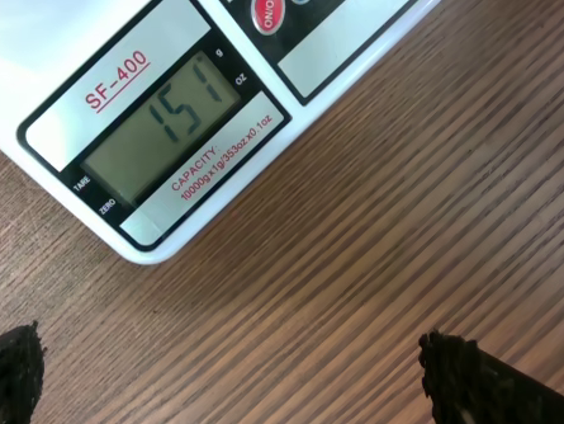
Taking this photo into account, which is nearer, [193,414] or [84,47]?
[84,47]

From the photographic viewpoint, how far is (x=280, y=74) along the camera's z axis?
0.135 meters

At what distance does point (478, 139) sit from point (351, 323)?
0.092m

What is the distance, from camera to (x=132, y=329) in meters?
0.156

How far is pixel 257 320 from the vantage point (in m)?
0.168

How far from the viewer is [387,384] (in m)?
0.188

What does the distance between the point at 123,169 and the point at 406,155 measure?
109 millimetres

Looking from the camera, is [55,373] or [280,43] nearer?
[280,43]

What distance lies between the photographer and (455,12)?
6.43 inches

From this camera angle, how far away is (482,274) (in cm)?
18.8

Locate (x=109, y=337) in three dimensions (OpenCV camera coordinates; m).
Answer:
(-0.067, 0.049, 0.155)

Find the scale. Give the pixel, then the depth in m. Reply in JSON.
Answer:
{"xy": [153, 53], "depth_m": 0.120}

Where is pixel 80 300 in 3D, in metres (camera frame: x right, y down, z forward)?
(-0.076, 0.033, 0.150)

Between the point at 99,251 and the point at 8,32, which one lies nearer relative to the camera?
the point at 8,32

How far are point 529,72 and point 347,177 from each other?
0.087m

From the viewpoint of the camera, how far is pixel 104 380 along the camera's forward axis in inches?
6.19

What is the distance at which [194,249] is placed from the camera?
0.514 ft

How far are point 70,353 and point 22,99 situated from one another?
0.096 meters
